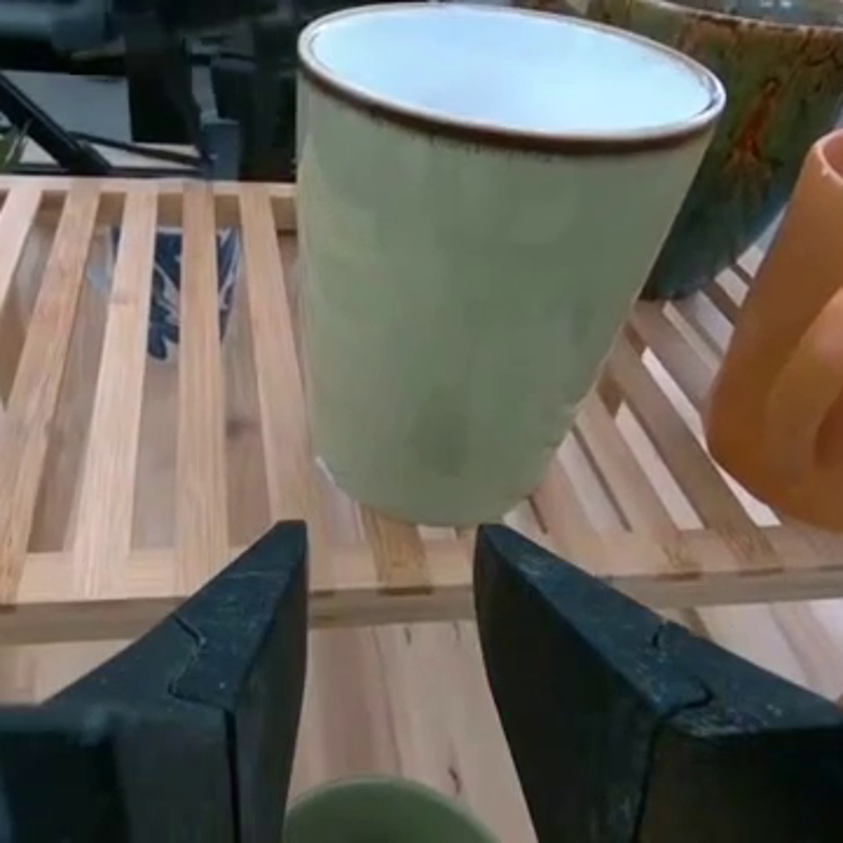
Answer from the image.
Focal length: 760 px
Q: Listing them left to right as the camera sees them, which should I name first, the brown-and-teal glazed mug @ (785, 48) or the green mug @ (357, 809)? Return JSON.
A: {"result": "the green mug"}
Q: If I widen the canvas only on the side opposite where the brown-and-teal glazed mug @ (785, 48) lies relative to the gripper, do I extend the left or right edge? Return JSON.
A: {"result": "left"}
